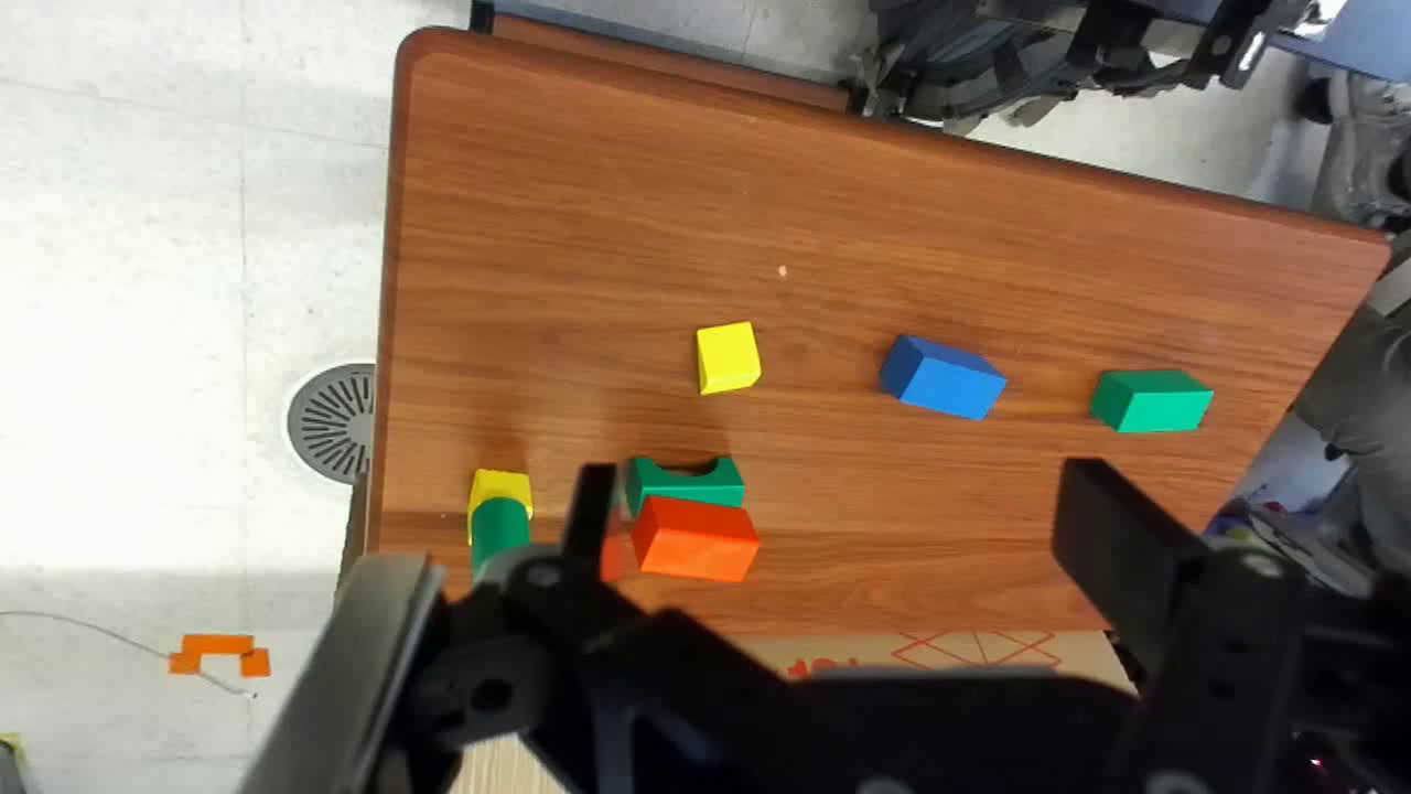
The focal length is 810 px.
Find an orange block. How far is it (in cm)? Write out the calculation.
Pixel: (692, 538)
Edge pixels: (633, 531), (756, 549)
Apparent span = sqrt((756 - 633)^2 + (549 - 531)^2) = 124 px
Actual span ≈ 6.8 cm
Distance = focal length * actual span / apparent span = 810 * 6.8 / 124 = 44.4 cm
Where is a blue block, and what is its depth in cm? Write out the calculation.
Pixel: (938, 378)
Edge pixels: (886, 362), (998, 395)
Apparent span = sqrt((998 - 886)^2 + (395 - 362)^2) = 117 px
Actual span ≈ 6.8 cm
Distance = focal length * actual span / apparent span = 810 * 6.8 / 117 = 47.1 cm
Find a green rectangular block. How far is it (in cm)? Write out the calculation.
Pixel: (1153, 400)
Edge pixels: (1091, 403), (1211, 399)
Apparent span = sqrt((1211 - 1091)^2 + (403 - 399)^2) = 120 px
Actual span ≈ 8.1 cm
Distance = focal length * actual span / apparent span = 810 * 8.1 / 120 = 54.7 cm
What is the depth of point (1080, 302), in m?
0.477
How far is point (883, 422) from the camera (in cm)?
48.7
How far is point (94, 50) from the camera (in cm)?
90.2
